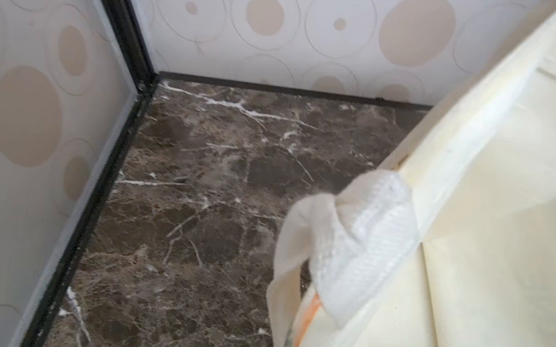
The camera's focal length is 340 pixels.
What is the distance between the camera and point (246, 330)? I need it in inches. No need to be exact. Leave out the unit. 14
How far do you reckon the white handle near (357, 244) is from point (103, 330)? I need it in inches. No need to be exact. Leave out the unit. 15
So how far away from us is the white handle near (357, 244) in this picture? I need it in inches. No need to be exact. Leave out the unit. 3
Between point (106, 138) and point (442, 200), which is nearer the lens? point (442, 200)
If I drew a straight line from point (106, 138) to point (263, 43), how long would it be? I need it in inches. No need to be exact. Leave out the unit. 11
Quick one: point (103, 330) or point (263, 43), which is farther out from the camera? point (263, 43)
Where along the depth axis is point (334, 33), counting from the camera? I need it in inches. No need to be exact. Leave out the unit. 21
